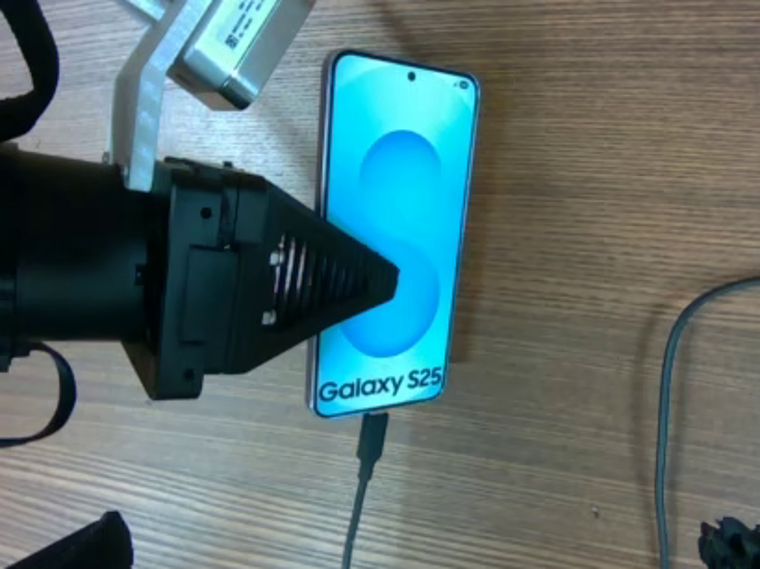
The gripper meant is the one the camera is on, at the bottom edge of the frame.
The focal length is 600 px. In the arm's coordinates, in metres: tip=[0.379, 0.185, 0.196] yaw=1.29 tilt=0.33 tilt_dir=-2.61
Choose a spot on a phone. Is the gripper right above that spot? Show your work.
Phone: at (399, 104)
Where the gripper would land: (524, 321)
Error right in the picture ≈ -0.047 m
Error up in the picture ≈ 0.092 m
Picture right, in the arm's axes = (cos(yaw), sin(yaw)) = (cos(1.29), sin(1.29)) = (0.277, 0.961)
Picture up, in the arm's axes = (-sin(yaw), cos(yaw)) = (-0.961, 0.277)
Move = error right × picture right + error up × picture up = -0.047 × (0.277, 0.961) + 0.092 × (-0.961, 0.277) = (-0.101, -0.020) m
New position = tip + move = (0.379, 0.185) + (-0.101, -0.020) = (0.278, 0.165) m
Length of the move = √((-0.101)² + (-0.020)²) = 0.103 m
Lined up (within 0.02 m)? 0.103 ≥ 0.02, so no
